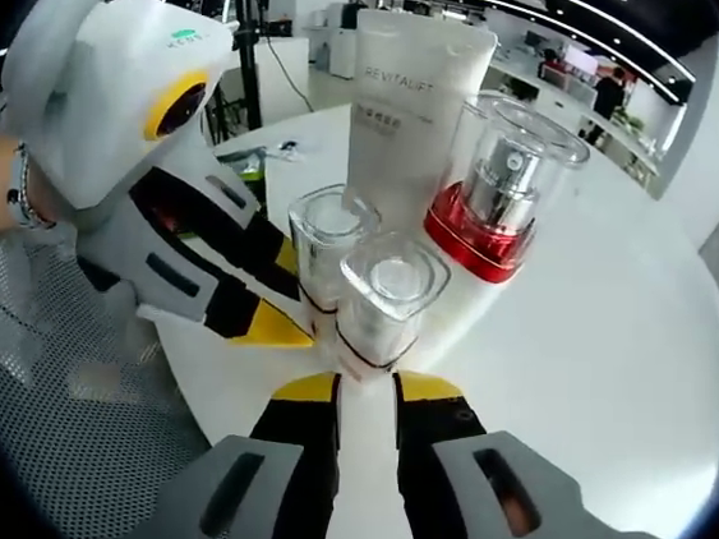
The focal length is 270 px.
pixel column 339, row 45 camera range: 250 centimetres.
pixel column 567, row 257 camera depth: 26 centimetres.
depth at pixel column 515, row 336: 20 centimetres.
3D distance between pixel column 442, row 113 and pixel column 446, row 376: 17 centimetres.
depth reading for pixel column 299, row 54: 139 centimetres.
pixel column 153, row 272 depth (from camera): 8 centimetres.
pixel column 442, row 113 camera depth: 8 centimetres.
estimated depth of pixel column 446, row 376: 18 centimetres.
